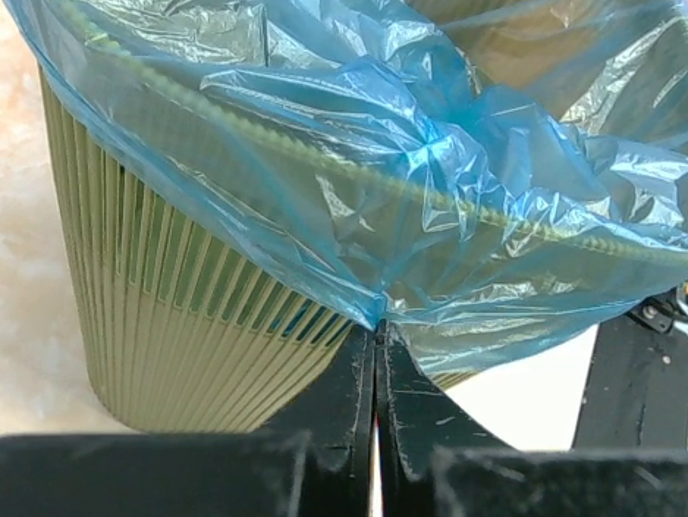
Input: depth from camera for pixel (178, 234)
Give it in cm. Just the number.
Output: 17.8
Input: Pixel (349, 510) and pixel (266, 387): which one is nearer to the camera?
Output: pixel (349, 510)
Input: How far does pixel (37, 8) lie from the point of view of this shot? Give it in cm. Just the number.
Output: 12.8
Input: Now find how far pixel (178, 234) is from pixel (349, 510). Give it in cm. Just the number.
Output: 14.0
